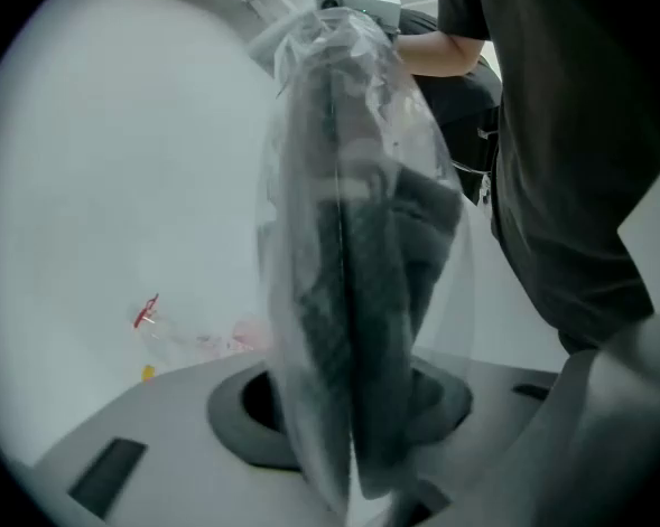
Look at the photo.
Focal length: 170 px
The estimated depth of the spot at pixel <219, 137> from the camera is 17.5 in.
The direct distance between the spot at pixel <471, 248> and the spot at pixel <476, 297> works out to 4.0 in.
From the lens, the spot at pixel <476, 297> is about 8.5 in away.
